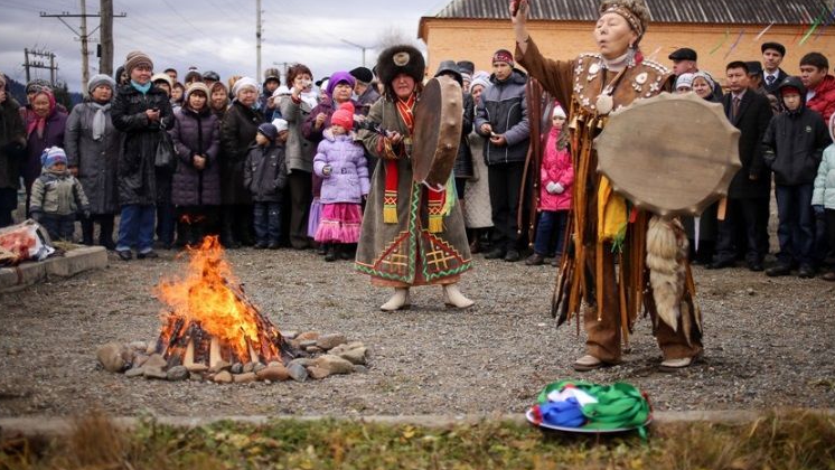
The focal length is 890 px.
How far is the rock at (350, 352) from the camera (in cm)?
531.2
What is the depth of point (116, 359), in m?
5.000
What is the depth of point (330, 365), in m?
5.016
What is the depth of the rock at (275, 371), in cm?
487.1
